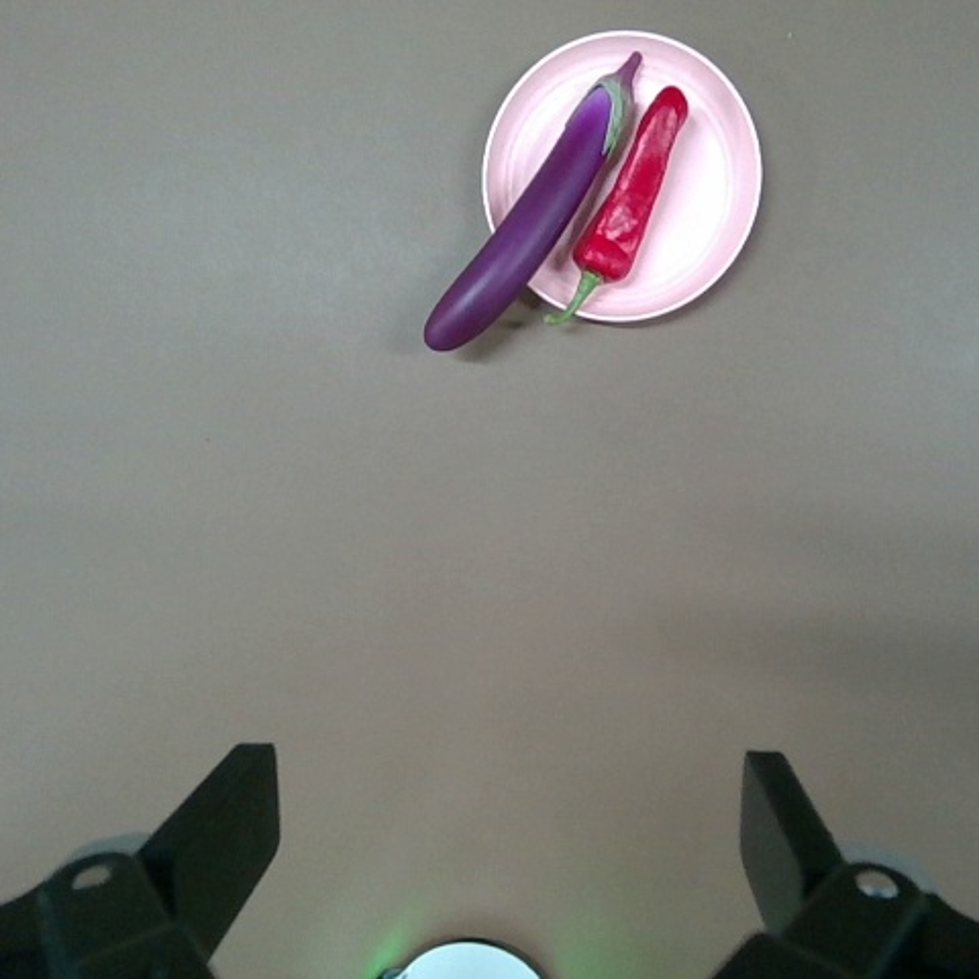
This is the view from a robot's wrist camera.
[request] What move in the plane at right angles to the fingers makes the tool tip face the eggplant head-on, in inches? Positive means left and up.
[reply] (1.0, 7.6)
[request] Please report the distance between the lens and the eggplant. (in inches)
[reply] 21.2
